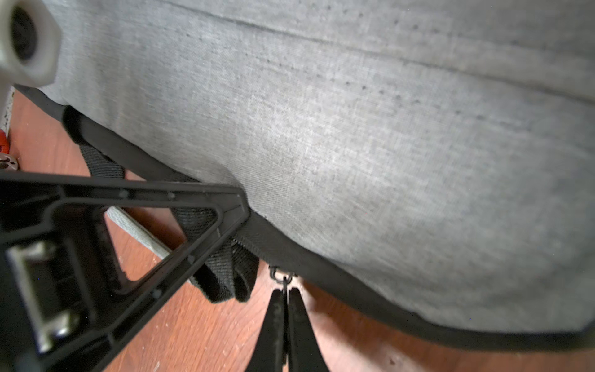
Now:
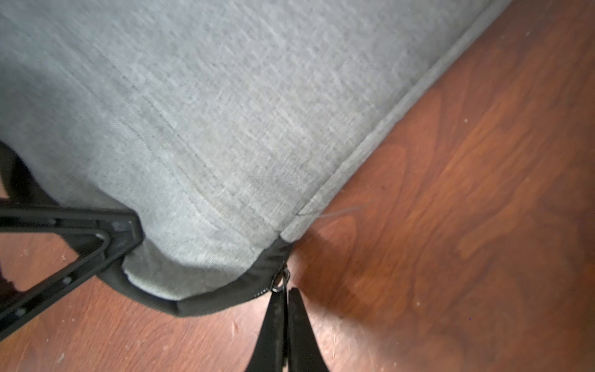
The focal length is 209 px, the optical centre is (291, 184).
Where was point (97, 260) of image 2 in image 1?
[213, 238]
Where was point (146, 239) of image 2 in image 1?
[259, 211]
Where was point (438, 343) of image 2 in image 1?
out of view
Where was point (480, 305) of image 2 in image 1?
out of view
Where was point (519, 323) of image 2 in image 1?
out of view
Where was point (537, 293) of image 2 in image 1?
out of view
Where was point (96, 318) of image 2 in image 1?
[190, 322]
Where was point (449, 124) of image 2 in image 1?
out of view
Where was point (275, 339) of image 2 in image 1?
on the gripper
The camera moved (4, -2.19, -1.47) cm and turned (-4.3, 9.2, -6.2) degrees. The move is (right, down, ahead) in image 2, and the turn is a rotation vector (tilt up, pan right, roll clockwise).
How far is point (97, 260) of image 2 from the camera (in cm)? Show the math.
In image 1: (213, 238)
Lens distortion: small
Corrected for the turn = (213, 238) rotated by (4.3, -9.2, 6.2) degrees = (169, 214)
Shift in x = 169 - 97 = 72 px
Pixels from centre = 169 - 291 = -122 px
Depth = (focal length × move right - pixels from centre × move ahead) / shift = (209 × 4 - (-122) × (-1.47)) / 72 = (836 - 179.34) / 72 = 656.66 / 72 = 9.1 cm
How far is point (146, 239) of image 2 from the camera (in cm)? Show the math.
In image 1: (259, 211)
Lens distortion: small
Corrected for the turn = (259, 211) rotated by (4.3, -9.2, 6.2) degrees = (222, 190)
Shift in x = 222 - 146 = 76 px
Pixels from centre = 222 - 291 = -69 px
Depth = (focal length × move right - pixels from centre × move ahead) / shift = (209 × 4 - (-69) × (-1.47)) / 76 = (836 - 101.43) / 76 = 734.57 / 76 = 9.7 cm
